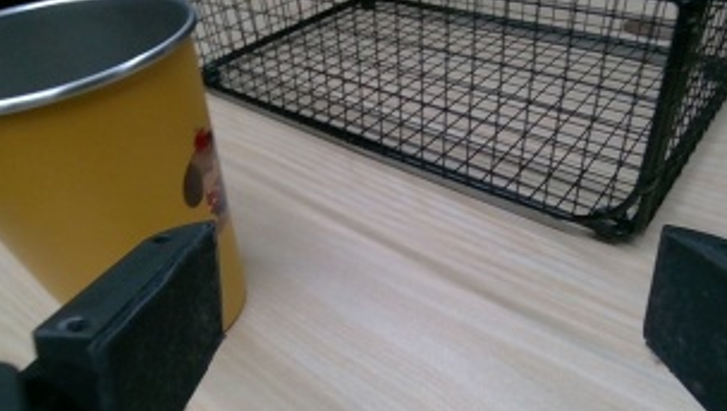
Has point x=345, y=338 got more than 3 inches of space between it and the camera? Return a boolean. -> true
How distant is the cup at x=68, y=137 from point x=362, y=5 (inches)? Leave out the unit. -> 16.0
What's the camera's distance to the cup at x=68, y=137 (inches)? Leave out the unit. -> 4.9
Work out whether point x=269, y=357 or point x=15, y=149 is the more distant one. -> point x=269, y=357
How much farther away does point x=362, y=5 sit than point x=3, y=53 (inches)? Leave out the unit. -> 12.4
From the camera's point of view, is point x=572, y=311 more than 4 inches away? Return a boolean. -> true
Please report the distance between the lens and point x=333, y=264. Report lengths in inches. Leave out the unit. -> 9.0
